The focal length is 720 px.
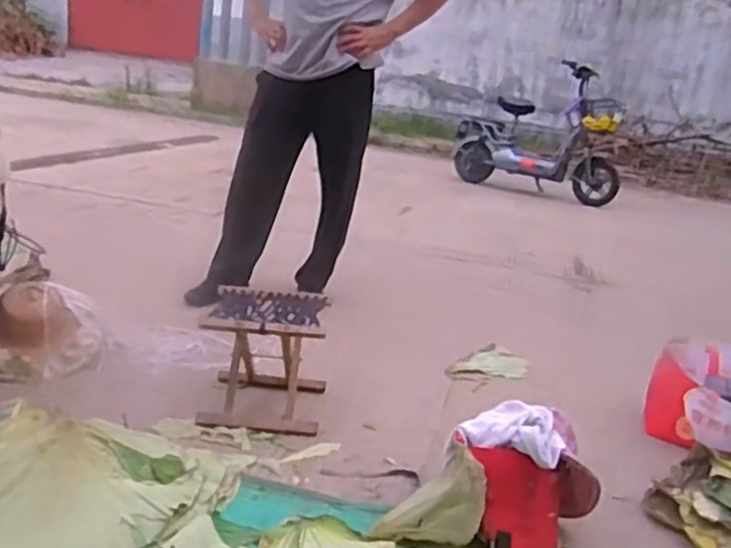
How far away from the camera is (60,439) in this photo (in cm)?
144.4

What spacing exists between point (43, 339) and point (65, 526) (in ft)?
2.544

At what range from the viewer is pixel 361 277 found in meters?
2.594

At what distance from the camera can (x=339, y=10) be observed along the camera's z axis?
2242 millimetres

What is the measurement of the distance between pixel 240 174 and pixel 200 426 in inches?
41.32

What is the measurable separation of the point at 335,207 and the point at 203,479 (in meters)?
1.273

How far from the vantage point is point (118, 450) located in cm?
146.3

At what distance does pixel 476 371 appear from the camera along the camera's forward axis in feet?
7.383

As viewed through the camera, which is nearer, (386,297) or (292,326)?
(292,326)

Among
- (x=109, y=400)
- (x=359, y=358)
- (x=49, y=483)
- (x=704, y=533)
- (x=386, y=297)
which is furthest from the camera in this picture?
(x=386, y=297)

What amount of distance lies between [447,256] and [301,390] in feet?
3.599

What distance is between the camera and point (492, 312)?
2523 mm

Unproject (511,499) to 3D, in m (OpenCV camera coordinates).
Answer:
(0.289, 0.446, 1.422)

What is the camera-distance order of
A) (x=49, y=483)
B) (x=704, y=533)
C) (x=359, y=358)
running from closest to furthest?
(x=49, y=483)
(x=704, y=533)
(x=359, y=358)

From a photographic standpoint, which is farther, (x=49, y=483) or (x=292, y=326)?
(x=292, y=326)

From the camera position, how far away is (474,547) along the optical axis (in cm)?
143.4

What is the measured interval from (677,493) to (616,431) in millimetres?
381

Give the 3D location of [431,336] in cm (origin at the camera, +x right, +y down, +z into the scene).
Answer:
(22.0, 21.0, 240.1)

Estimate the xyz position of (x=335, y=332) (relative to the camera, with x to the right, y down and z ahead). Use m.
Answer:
(-0.097, 0.193, 2.360)

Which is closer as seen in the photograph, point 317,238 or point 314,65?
point 314,65

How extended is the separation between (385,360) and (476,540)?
2.922 ft

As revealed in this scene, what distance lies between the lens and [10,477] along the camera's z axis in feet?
4.486

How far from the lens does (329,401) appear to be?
194.1cm
